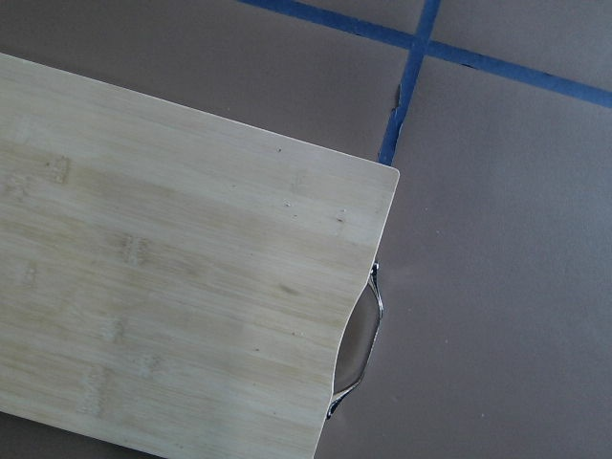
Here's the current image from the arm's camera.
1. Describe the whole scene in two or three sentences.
A pale wooden board with a metal handle on one end lies on a plain brownish surface. Strips of blue tape cross on the surface near the top of the view, and one strip looks torn where it runs towards the board.
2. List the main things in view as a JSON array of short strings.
["wooden board", "metal handle", "blue tape", "brown surface"]
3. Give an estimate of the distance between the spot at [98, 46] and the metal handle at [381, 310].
About 27.0 cm, straight-line.
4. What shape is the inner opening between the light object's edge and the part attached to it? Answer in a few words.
A narrow, pointed oval
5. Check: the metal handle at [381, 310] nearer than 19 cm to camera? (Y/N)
N
